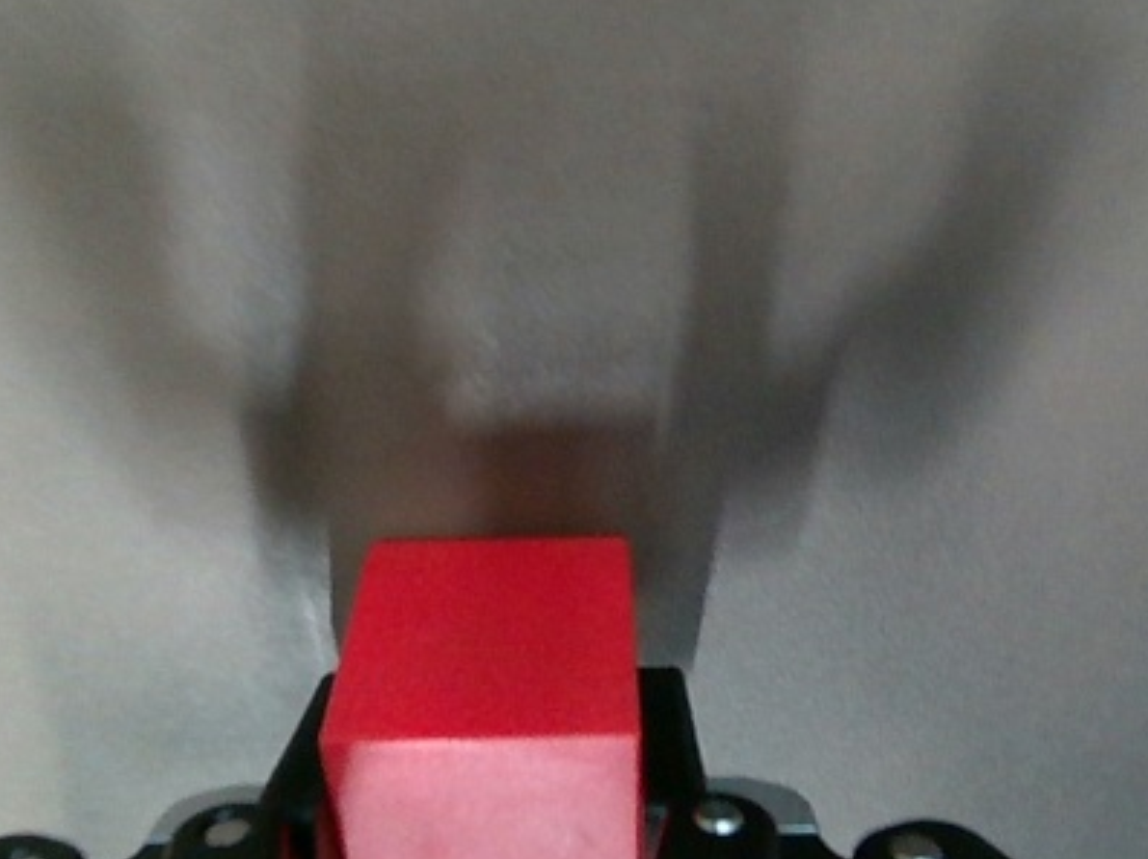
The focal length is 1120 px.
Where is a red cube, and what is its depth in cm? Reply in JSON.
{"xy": [481, 727], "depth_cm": 12.4}
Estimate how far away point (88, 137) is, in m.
0.12
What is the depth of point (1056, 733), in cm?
17.1
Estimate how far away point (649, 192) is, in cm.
13.0
